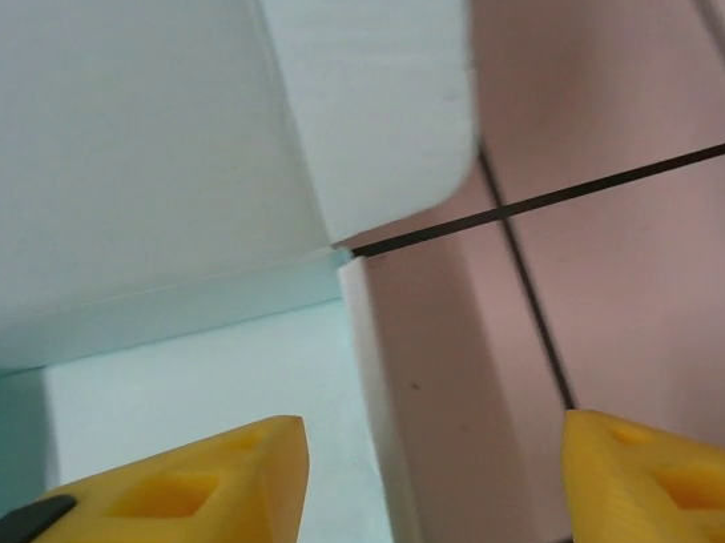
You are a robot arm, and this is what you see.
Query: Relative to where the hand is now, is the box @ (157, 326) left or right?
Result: left
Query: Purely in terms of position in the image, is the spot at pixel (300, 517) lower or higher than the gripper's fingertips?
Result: lower
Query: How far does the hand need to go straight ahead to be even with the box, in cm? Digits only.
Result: 5.3
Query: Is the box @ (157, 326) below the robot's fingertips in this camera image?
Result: no
